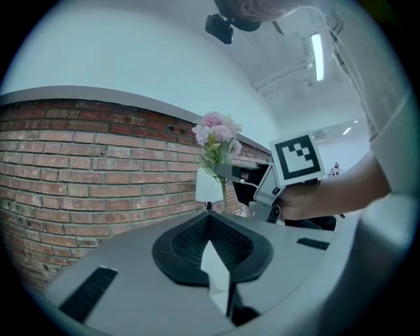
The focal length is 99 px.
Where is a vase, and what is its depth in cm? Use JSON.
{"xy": [207, 185], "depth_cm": 49.0}
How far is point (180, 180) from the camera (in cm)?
54.9
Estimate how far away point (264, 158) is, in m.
1.56
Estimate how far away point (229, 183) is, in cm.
83.3
